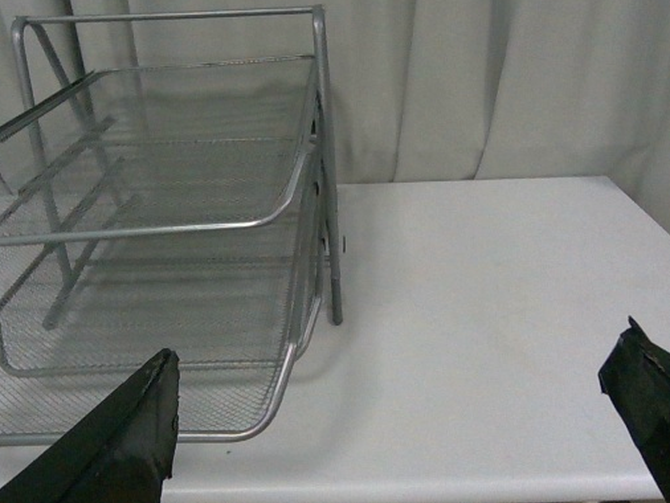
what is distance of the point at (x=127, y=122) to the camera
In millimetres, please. 634 millimetres
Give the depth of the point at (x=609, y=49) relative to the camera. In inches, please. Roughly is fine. 25 inches
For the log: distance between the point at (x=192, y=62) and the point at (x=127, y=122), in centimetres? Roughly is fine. 11 centimetres
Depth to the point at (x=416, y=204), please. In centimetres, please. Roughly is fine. 70 centimetres
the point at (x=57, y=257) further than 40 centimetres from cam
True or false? true
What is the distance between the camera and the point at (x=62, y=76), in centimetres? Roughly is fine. 57 centimetres
